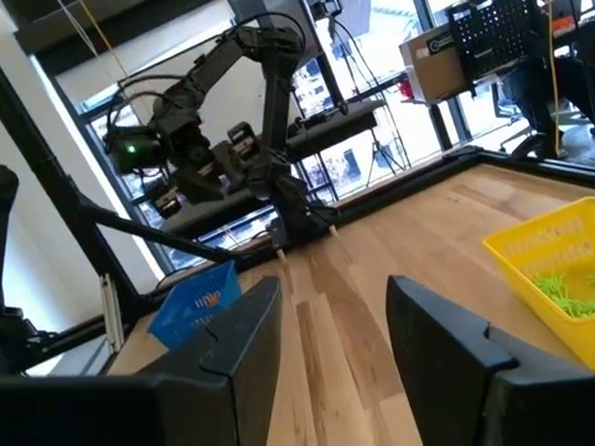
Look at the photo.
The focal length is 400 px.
Relative to the camera, pixel (97, 43) sits at a depth of 332 cm.
From the lens, pixel (220, 166) is about 59 cm away.
Along the camera's viewing axis, pixel (103, 291) is 74 cm out.
When pixel (593, 263) and pixel (466, 26) are compared by camera distance, the farther is pixel (466, 26).
In camera coordinates, pixel (461, 31) has a depth of 222 cm.
Pixel (492, 66) sits 228 cm from the camera.
The actual distance between pixel (466, 26) and pixel (220, 166) is close to 218 cm.
